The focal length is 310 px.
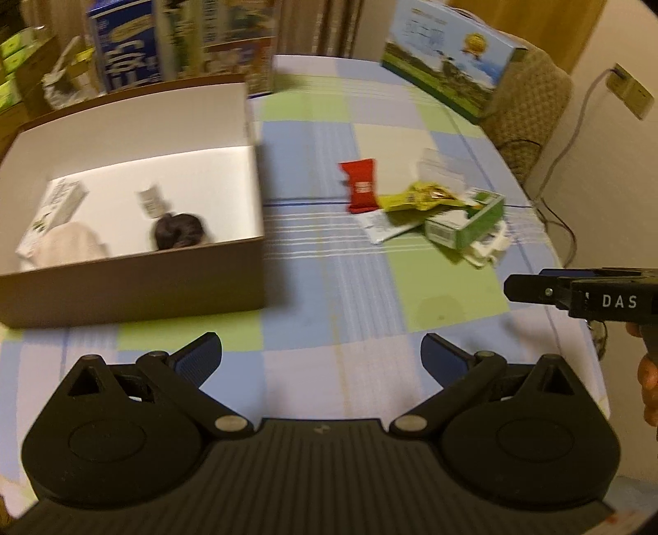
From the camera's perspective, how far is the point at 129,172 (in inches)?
13.84

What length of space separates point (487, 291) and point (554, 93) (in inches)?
30.89

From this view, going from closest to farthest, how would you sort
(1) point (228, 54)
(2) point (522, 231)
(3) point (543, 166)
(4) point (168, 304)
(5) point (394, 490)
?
(5) point (394, 490) → (4) point (168, 304) → (1) point (228, 54) → (2) point (522, 231) → (3) point (543, 166)

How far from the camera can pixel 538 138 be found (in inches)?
29.59

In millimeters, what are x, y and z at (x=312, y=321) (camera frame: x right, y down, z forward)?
(-9, 58, 290)

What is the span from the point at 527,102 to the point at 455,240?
71.5 cm

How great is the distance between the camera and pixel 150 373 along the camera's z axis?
7.7 cm

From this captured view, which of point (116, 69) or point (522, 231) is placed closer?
point (116, 69)

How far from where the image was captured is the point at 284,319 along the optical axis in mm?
287

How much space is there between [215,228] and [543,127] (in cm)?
99.3

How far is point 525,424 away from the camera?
50 mm

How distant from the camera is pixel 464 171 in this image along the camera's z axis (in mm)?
449

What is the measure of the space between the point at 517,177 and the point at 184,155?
1030mm

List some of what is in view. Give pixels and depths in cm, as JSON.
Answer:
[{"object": "red packet", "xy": [361, 187], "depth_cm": 36.1}, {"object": "white holder", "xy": [490, 247], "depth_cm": 34.0}, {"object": "checked tablecloth", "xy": [313, 288], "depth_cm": 31.0}, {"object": "open brown box", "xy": [136, 284], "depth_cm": 20.1}, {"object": "yellow wrapper", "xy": [424, 196], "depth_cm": 35.3}, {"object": "green-and-white carton", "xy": [469, 224], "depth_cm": 31.8}]

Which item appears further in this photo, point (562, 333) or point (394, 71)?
point (394, 71)

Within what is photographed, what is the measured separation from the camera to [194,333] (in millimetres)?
265

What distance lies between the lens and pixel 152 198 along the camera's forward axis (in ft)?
0.982

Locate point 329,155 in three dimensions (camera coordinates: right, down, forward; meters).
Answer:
(0.011, -0.148, 0.417)
